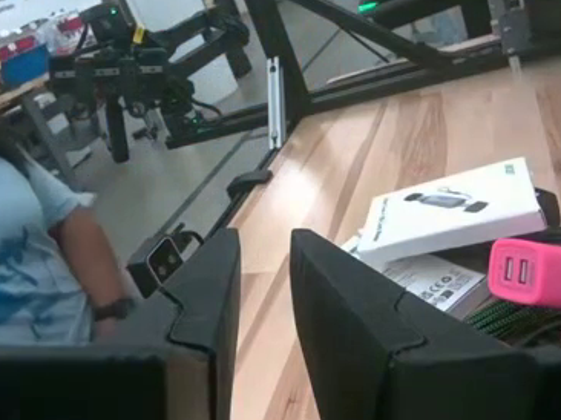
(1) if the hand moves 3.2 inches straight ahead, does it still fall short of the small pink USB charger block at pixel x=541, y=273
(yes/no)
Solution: yes
